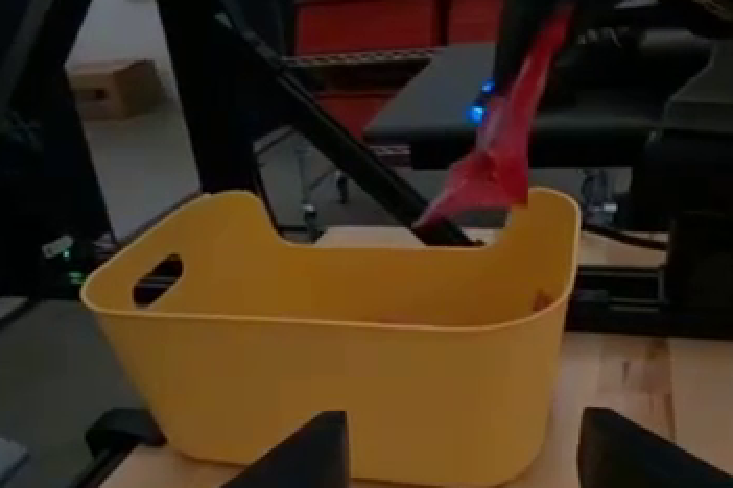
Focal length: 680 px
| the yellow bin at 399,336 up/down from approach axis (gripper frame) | 61mm down |
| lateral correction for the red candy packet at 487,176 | right |
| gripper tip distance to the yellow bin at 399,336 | 204mm |
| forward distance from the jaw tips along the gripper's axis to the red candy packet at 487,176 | 193mm |
